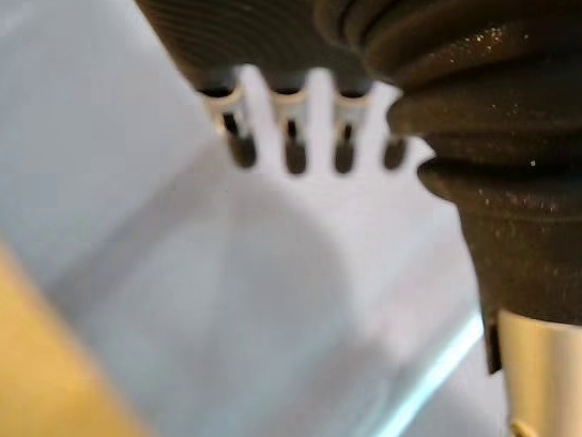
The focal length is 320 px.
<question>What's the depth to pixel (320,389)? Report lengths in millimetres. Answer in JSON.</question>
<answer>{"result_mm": 561}</answer>
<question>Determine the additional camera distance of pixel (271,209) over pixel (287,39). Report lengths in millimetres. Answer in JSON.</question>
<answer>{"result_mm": 433}</answer>
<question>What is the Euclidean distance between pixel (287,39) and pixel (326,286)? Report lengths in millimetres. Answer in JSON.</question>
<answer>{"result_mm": 490}</answer>
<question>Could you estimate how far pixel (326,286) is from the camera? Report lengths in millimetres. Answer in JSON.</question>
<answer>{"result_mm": 589}</answer>
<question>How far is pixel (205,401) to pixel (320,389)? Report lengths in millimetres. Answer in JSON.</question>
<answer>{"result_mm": 195}</answer>
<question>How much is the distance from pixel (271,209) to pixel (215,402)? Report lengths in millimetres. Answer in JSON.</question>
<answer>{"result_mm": 338}</answer>
